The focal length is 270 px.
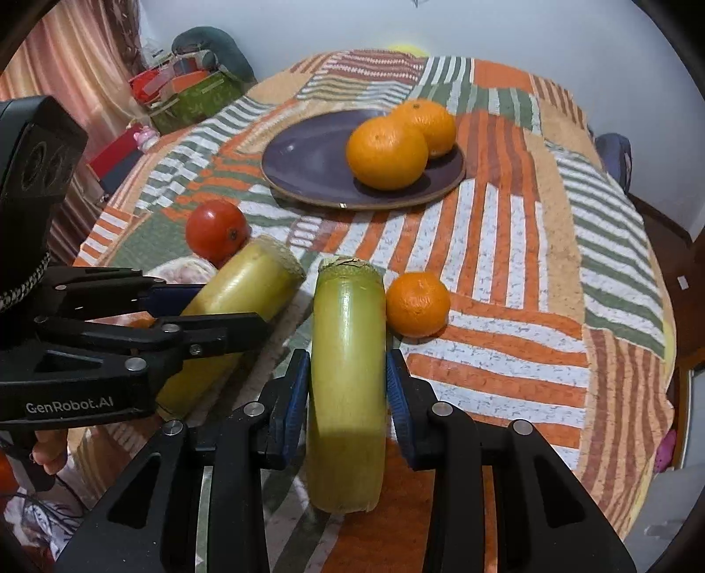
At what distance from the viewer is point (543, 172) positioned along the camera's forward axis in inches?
8.01

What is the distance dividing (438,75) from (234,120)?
0.378 metres

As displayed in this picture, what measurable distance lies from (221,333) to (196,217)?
12.3 cm

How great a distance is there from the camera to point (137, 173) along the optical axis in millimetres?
318

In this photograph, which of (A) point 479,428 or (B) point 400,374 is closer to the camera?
(A) point 479,428

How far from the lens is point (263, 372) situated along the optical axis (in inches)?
5.61

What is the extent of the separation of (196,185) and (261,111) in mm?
208

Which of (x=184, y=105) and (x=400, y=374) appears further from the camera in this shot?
(x=184, y=105)

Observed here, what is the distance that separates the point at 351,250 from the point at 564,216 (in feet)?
0.623

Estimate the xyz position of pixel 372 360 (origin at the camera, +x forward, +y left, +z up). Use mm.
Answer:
(105, -11, -27)

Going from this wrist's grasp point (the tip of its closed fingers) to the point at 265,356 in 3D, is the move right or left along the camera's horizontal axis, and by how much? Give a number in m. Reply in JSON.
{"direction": "left", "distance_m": 0.046}

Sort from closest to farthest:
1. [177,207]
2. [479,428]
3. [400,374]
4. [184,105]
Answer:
[479,428], [400,374], [177,207], [184,105]

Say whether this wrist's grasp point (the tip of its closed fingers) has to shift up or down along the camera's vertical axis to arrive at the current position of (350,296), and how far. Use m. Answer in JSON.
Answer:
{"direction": "up", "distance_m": 0.035}

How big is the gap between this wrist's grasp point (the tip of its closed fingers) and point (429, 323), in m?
0.048

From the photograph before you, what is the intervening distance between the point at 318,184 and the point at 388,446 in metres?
0.202

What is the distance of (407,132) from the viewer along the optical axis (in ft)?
0.569

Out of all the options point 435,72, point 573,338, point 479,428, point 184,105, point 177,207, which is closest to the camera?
point 479,428

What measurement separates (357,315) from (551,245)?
167mm

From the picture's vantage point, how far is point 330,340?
107 mm

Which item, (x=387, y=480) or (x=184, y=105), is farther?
(x=184, y=105)

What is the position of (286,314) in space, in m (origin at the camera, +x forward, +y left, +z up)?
(0.161, 0.035, -0.014)

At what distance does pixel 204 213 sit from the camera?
0.179 m

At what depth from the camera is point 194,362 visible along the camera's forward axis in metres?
0.113

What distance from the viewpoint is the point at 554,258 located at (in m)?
0.157

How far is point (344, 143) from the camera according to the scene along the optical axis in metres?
0.255

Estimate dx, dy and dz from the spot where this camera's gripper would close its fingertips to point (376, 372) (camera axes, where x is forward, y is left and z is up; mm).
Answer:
(-25, -11, 5)

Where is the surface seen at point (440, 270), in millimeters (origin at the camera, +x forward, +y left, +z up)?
(171, -63, 14)
